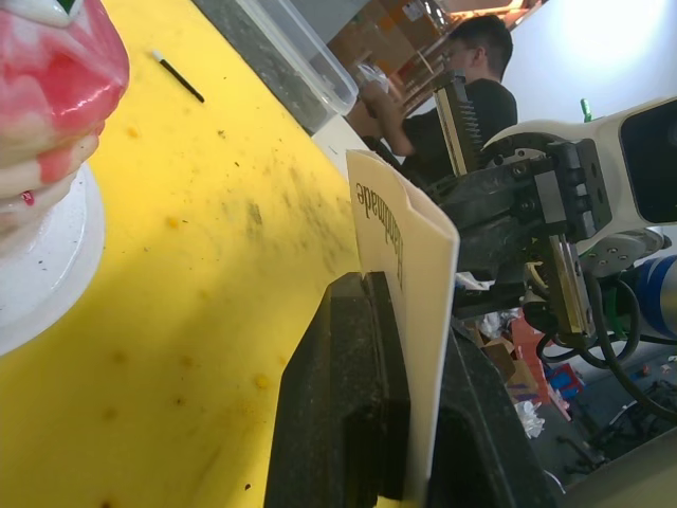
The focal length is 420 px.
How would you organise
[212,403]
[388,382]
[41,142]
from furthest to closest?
[212,403], [41,142], [388,382]

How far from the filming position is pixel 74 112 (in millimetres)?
92

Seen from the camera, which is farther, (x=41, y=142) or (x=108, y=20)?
(x=108, y=20)

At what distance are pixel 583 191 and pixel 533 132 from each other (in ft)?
0.135

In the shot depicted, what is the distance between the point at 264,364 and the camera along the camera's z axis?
181mm

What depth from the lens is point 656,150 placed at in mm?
148

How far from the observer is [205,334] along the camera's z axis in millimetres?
164

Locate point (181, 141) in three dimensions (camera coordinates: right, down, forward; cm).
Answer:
(-8.6, -6.3, 22.4)

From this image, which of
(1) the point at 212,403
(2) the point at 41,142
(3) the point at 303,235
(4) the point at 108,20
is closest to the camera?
(2) the point at 41,142

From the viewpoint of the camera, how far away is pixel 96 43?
0.334 feet

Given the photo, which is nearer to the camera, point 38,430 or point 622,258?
point 38,430

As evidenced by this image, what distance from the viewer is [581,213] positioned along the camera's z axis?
15.2 cm

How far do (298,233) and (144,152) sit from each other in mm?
106

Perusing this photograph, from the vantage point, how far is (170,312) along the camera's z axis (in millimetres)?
157

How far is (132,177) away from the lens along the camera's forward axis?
18.1cm

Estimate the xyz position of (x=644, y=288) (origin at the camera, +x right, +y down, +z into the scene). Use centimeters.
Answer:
(20.4, 2.1, 27.6)

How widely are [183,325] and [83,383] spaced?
44 millimetres

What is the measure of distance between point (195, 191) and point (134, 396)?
0.113 meters

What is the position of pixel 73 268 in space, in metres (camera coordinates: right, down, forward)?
(-0.081, 0.003, 0.124)

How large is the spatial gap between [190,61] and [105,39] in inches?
7.90

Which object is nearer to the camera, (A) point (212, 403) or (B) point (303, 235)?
(A) point (212, 403)

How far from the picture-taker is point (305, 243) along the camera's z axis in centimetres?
27.1

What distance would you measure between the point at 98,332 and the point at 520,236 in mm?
148
